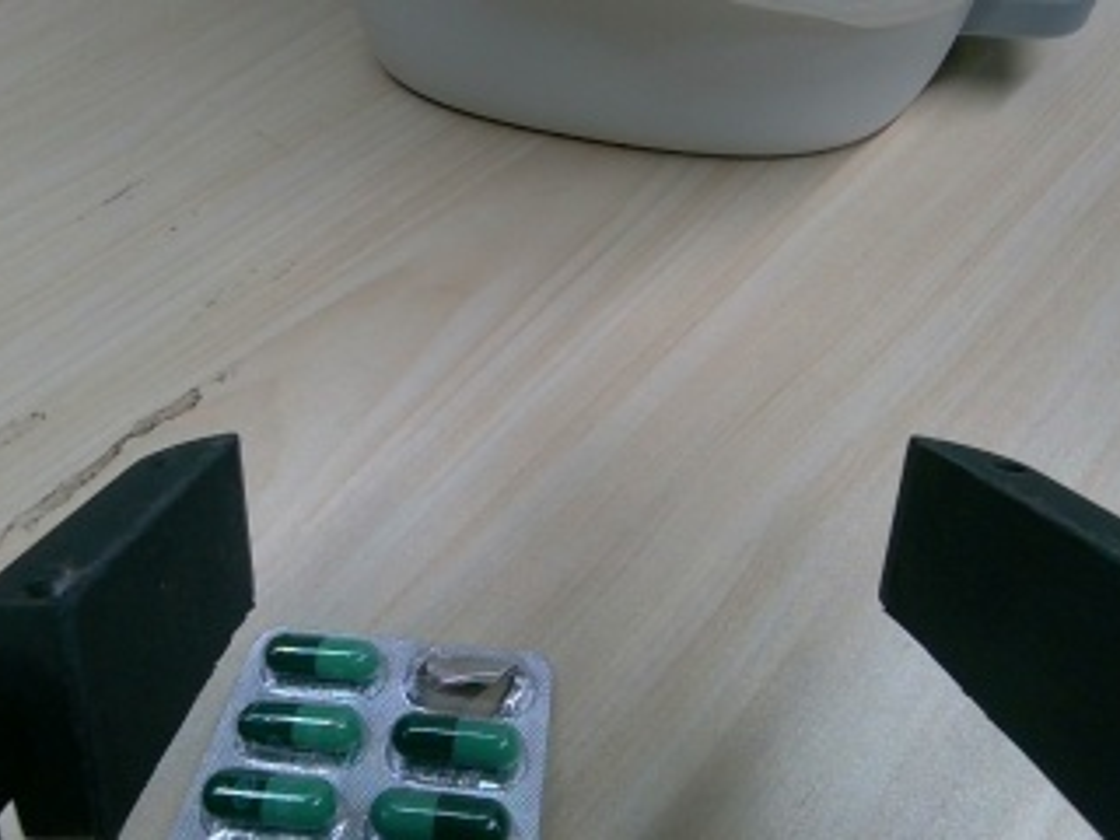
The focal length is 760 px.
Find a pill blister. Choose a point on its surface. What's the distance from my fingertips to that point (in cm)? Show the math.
Where the fingertips would meet: pixel (565, 470), depth ≈ 11.4 cm
Pill blister: pixel (379, 743), depth ≈ 12.6 cm
Ahead = object depth - fingertip depth = 12.6 - 11.4 = 1.2 cm
Right of the fingertips ≈ -3.0 cm
Down from the fingertips ≈ 4.6 cm
Total distance = √(ahead² + right² + down²) = √(1.2² + (-3.0)² + 4.6²) = 5.6 cm
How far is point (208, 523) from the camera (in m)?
0.087
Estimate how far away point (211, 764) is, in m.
0.125
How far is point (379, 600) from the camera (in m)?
0.148
